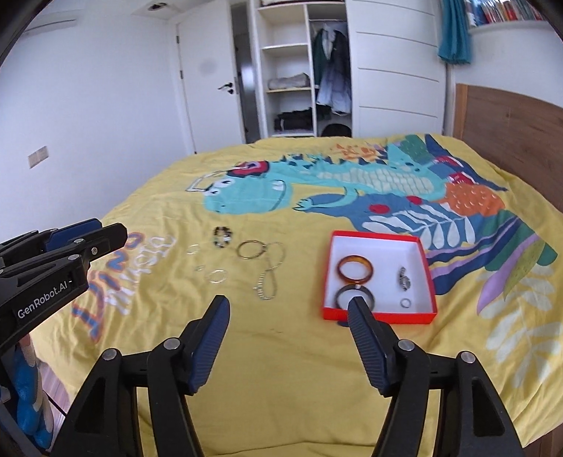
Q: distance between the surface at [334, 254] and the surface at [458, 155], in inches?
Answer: Approx. 32.0 inches.
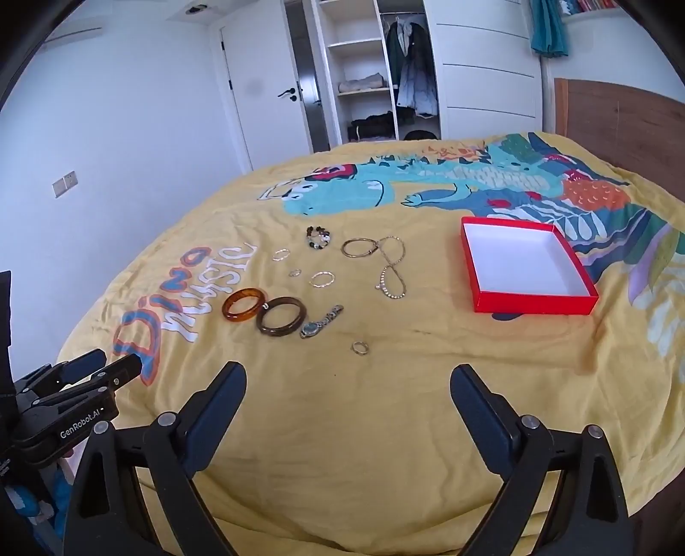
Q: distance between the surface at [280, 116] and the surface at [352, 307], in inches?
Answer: Approx. 80.1 inches.
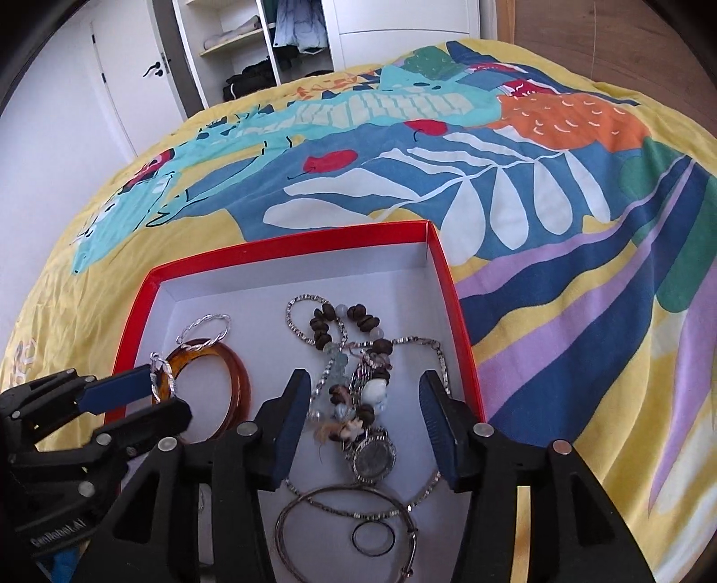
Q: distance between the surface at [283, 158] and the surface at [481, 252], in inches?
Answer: Approx. 10.5 inches.
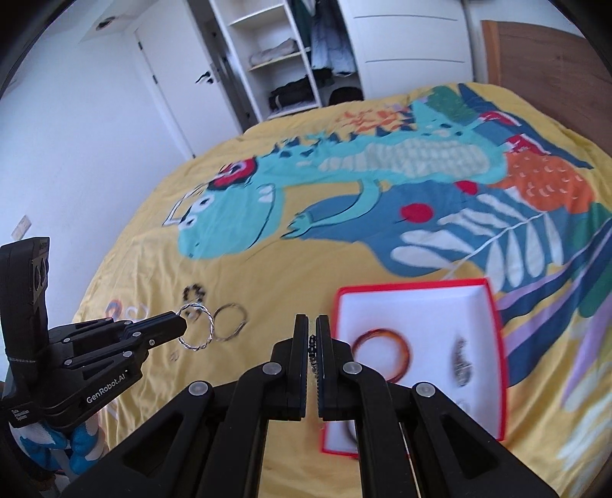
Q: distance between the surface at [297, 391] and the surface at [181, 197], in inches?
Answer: Approx. 35.1 inches.
